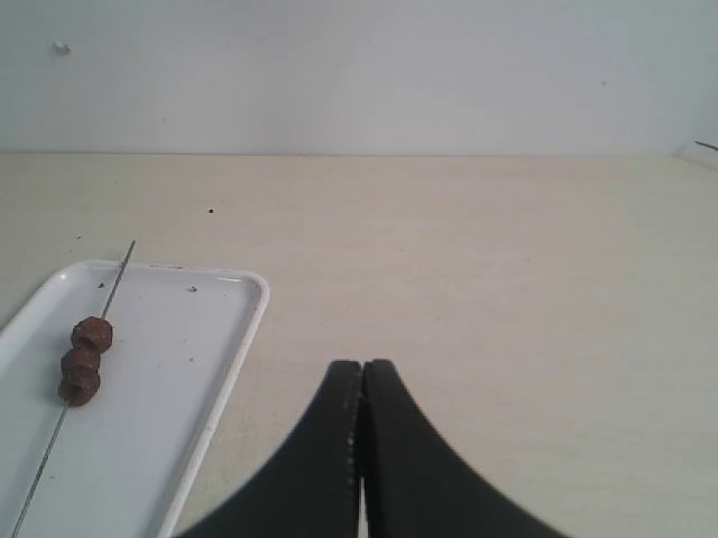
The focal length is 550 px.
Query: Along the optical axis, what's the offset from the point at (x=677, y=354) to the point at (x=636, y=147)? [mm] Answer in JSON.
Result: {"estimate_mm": 194}
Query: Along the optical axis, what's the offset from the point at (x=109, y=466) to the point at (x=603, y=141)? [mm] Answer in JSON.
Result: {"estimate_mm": 237}
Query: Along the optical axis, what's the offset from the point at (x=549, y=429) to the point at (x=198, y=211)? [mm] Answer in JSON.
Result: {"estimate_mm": 208}
